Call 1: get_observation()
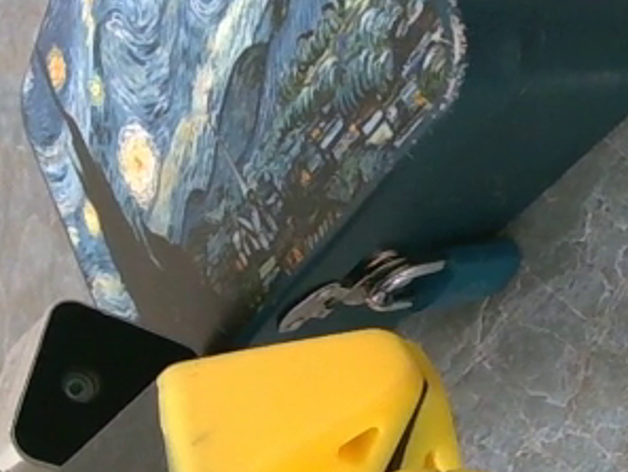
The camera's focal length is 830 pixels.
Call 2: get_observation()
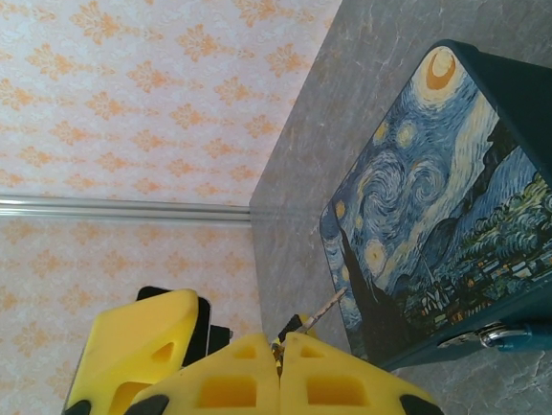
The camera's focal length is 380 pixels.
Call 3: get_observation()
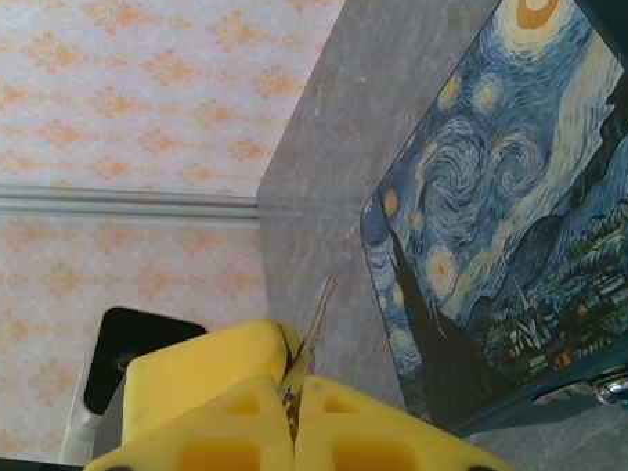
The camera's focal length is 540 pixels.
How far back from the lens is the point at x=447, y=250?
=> From the lens, the point at x=447, y=250 is about 233 mm away.
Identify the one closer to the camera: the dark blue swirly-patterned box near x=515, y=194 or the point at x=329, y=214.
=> Comparing how far the dark blue swirly-patterned box near x=515, y=194 and the point at x=329, y=214 are from the camera, the nearer is the dark blue swirly-patterned box near x=515, y=194.
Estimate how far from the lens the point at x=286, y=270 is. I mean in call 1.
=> The camera sees the point at x=286, y=270 at a depth of 185 mm.
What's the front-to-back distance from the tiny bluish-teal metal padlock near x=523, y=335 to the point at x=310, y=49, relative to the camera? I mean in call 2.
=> Seen from the camera, the point at x=310, y=49 lies further off than the tiny bluish-teal metal padlock near x=523, y=335 by about 343 mm.
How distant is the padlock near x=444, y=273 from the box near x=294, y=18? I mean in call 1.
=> The box near x=294, y=18 and the padlock near x=444, y=273 are 82 mm apart.
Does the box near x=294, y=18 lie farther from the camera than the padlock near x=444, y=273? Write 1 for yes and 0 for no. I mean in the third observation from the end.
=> 0
